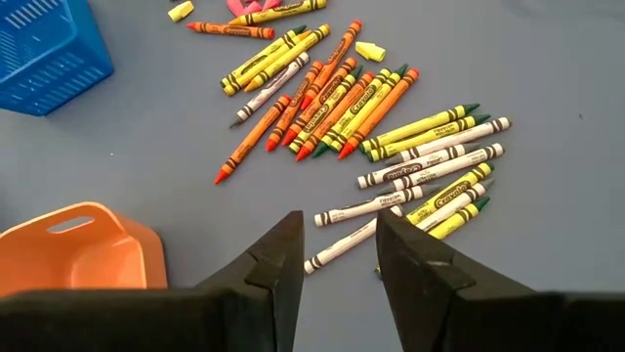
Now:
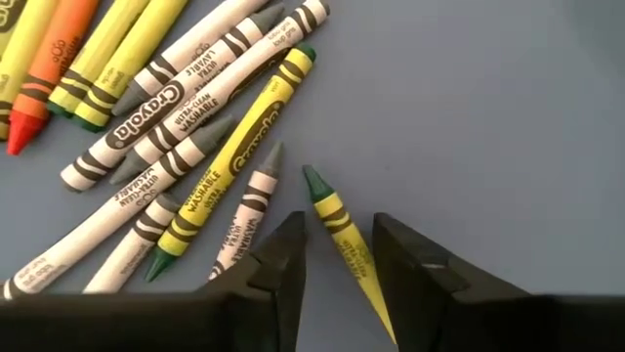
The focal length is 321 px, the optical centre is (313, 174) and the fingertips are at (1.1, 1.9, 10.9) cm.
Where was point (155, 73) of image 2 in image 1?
[410, 154]
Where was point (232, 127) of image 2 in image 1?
[439, 189]
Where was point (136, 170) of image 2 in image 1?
[391, 191]
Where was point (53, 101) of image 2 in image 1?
[363, 144]
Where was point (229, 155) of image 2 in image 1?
[436, 199]
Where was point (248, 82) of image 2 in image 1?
[453, 172]
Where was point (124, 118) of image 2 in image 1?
[390, 167]
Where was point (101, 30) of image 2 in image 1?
[397, 131]
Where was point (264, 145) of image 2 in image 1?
[452, 200]
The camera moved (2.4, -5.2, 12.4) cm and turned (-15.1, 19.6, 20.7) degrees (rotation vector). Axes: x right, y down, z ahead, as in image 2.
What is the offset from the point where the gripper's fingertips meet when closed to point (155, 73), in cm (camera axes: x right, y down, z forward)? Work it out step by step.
In image 1: (410, 154)
Lens distortion: small
With the camera's turn undone = (410, 154) rotated by (15.1, -19.6, -20.7) degrees = (272, 54)
Shift in x = 272 − 155 = 117 px
Pixels from centre = 272 − 313 = -41 px
Depth = (focal length × move right − pixels from centre × move ahead) ÷ shift = (321 × 2.4 − (-41) × 12.4) ÷ 117 = (770.4 − (-508.4)) ÷ 117 = 1278.8 ÷ 117 = 10.9 cm
Right of the camera = (x − centre x) × depth ÷ focal length = (155 − 313) × 10.9 ÷ 321 = -5.4 cm
Down from the camera = (y − centre y) × depth ÷ focal length = (73 − 174) × 10.9 ÷ 321 = -3.4 cm
From the fingertips = (right, down, depth) − fingertips = (-5.4, -3.4, 10.9) − (1.1, 1.9, 10.9) = (-6.5, -5.3, 0.0) cm
Between the fingers? no
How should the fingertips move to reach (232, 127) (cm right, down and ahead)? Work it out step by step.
In image 1: (439, 189)
Lens distortion: small
With the camera's turn undone = (439, 189) rotated by (15.1, -19.6, -20.7) degrees = (309, 81)
Shift in x = 309 − 232 = 77 px
Pixels from centre = 309 − 313 = -4 px
Depth = (focal length × move right − pixels from centre × move ahead) ÷ shift = (321 × 2.4 − (-4) × 12.4) ÷ 77 = (770.4 − (-49.6)) ÷ 77 = 820 ÷ 77 = 10.6 cm
Right of the camera = (x − centre x) × depth ÷ focal length = (232 − 313) × 10.6 ÷ 321 = -2.7 cm
Down from the camera = (y − centre y) × depth ÷ focal length = (127 − 174) × 10.6 ÷ 321 = -1.6 cm
From the fingertips = (right, down, depth) − fingertips = (-2.7, -1.6, 10.6) − (1.1, 1.9, 10.9) = (-3.8, -3.5, -0.3) cm
Between the fingers? no
